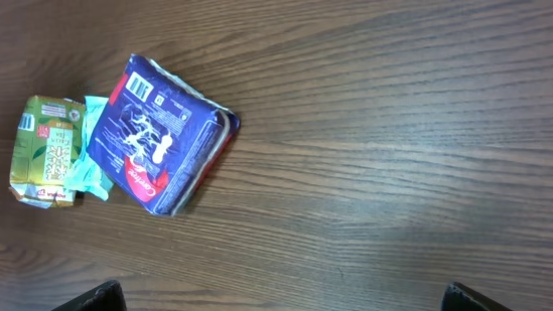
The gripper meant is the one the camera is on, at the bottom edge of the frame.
**I want to touch the barcode at column 137, row 86. How should I move, in my own frame?**
Left by 14.7 cm / up by 2.1 cm / forward by 26.5 cm.

**For the next grasp on the green packet at column 47, row 146, shift left or shift right?**
Left.

**Measured only along the gripper's pointing direction, how far away from the fingertips is the green packet at column 47, row 146?**
30.5 cm.

